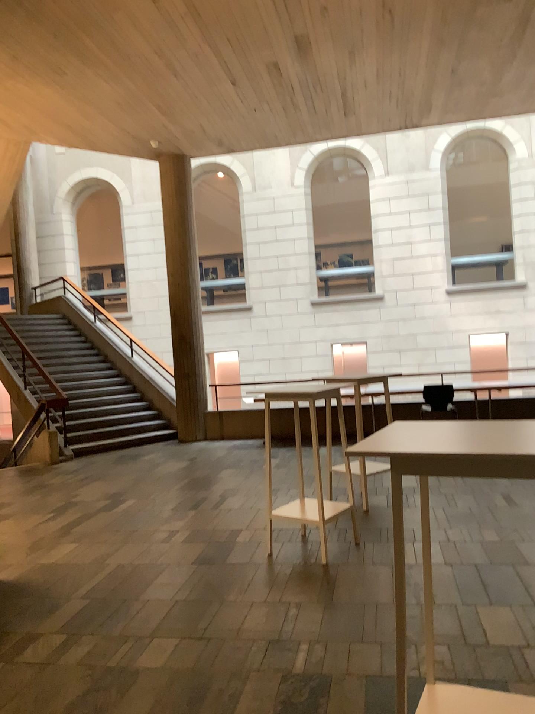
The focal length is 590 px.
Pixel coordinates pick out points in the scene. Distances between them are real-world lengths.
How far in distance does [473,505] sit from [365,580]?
5.77 ft

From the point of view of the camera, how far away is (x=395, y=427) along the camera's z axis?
192 cm

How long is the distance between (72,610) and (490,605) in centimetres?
235

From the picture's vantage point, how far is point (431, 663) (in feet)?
8.55

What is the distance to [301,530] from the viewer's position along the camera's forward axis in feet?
15.1

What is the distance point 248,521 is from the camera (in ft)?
16.3

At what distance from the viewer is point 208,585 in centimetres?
370

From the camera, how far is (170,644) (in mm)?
2996

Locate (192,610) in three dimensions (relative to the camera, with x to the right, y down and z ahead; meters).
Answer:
(-0.43, 1.44, 3.36)

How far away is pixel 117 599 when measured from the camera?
3586 millimetres

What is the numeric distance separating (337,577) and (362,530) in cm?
97

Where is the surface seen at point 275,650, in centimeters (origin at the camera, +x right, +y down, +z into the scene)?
(4, 142, 287)

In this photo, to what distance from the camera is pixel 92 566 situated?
4180 mm

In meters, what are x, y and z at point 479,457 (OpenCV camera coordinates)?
(0.53, 0.26, 1.51)

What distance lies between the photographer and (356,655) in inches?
109
